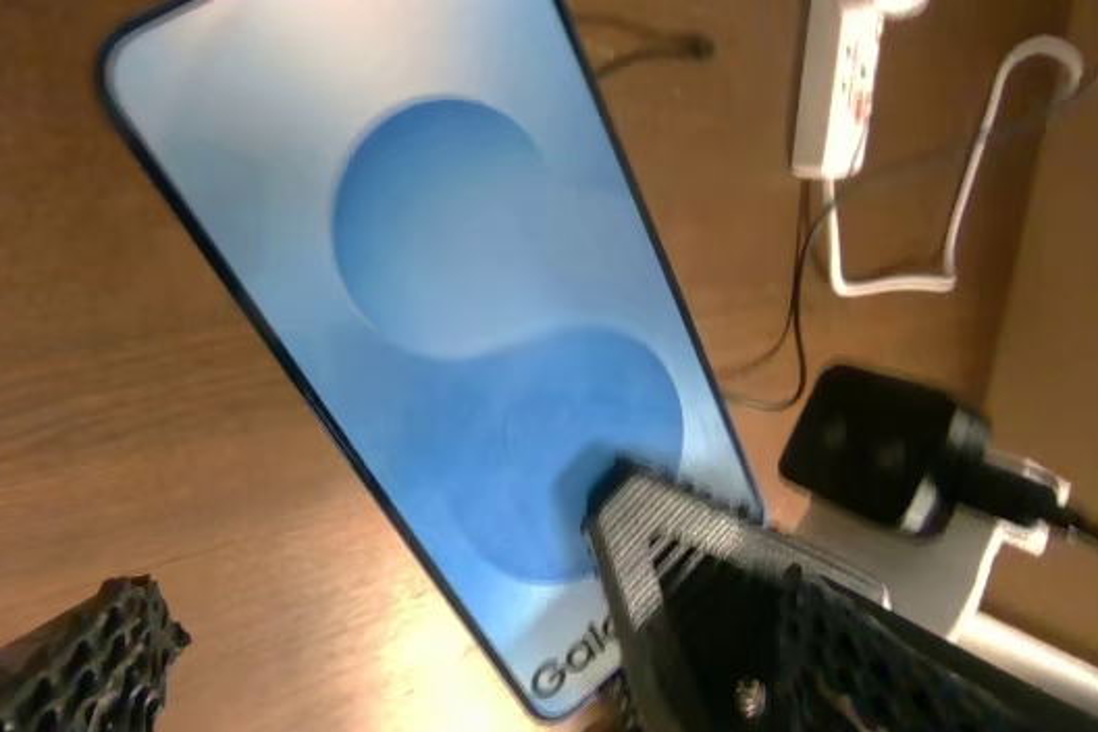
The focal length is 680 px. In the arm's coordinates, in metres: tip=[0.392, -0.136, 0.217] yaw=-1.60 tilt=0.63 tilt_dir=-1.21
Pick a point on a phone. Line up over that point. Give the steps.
Phone: at (377, 148)
Where the gripper would land: (368, 521)
Error right in the image: about 0.001 m
Error up in the image: about 0.065 m
Image right, in the arm's axes = (cos(yaw), sin(yaw)) = (cos(-1.60), sin(-1.60)) = (-0.029, -1.000)
Image up, in the arm's axes = (-sin(yaw), cos(yaw)) = (1.000, -0.029)
Move = error right * image right + error up * image up = 0.001 * (-0.029, -1.000) + 0.065 * (1.000, -0.029) = (0.065, -0.003) m
Goal = tip + move = (0.392, -0.136) + (0.065, -0.003) = (0.457, -0.139) m
Length of the move = sqrt(0.065^2 + (-0.003)^2) = 0.065 m
Lined up to begin with (within 0.02 m)? 0.065 >= 0.02, so no
